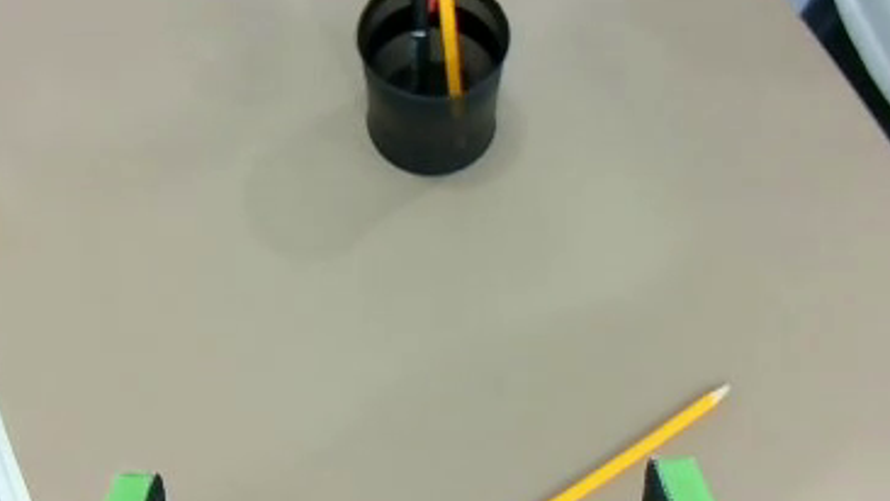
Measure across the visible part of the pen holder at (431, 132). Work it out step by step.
Physical size ≈ 9.7 cm
Edge pixels: (434, 13), (434, 173)
Size in the image = 173 − 13 = 160 px
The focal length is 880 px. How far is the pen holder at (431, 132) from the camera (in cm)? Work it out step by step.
Distance = focal length × physical size / size in the image = 880 × 9.7 / 160 = 53.4 cm
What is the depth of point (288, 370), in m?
0.51
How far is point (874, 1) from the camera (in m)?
0.66
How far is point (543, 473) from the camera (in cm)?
48.0
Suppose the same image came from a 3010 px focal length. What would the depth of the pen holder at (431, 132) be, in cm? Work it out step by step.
Distance = focal length × physical size / size in the image = 3010 × 9.7 / 160 = 182.5 cm
